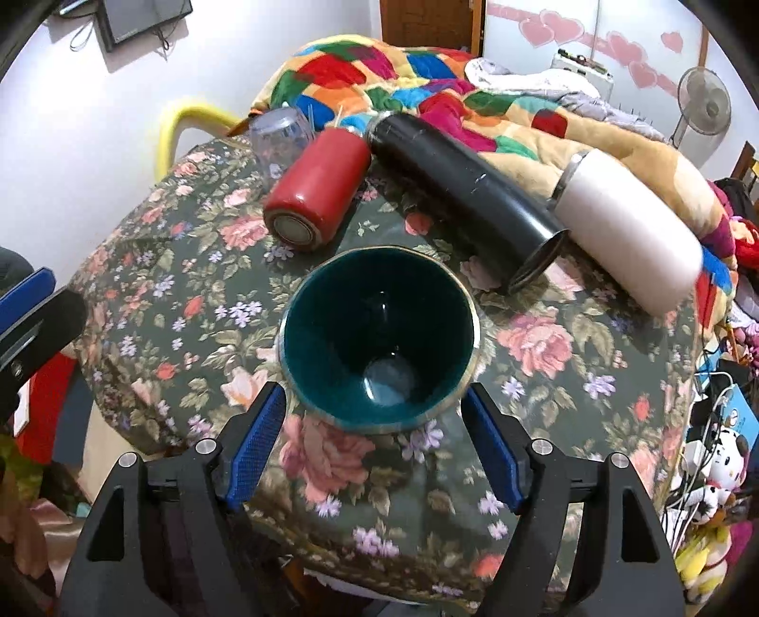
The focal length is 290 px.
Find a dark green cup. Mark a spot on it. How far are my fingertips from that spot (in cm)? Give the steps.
Where the fingertips would meet: at (372, 395), depth: about 12.9 cm
Dark green cup: at (380, 342), depth: about 15.9 cm
Ahead = object depth - fingertip depth = 15.9 - 12.9 = 3.0 cm
Right of the fingertips: about 0.4 cm
Down from the fingertips: about -2.1 cm
Total distance = sqrt(ahead^2 + right^2 + down^2) = sqrt(3.0^2 + 0.4^2 + (-2.1)^2) = 3.7 cm
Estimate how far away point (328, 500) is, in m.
0.149
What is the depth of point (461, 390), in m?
0.091
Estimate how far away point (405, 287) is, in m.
0.131
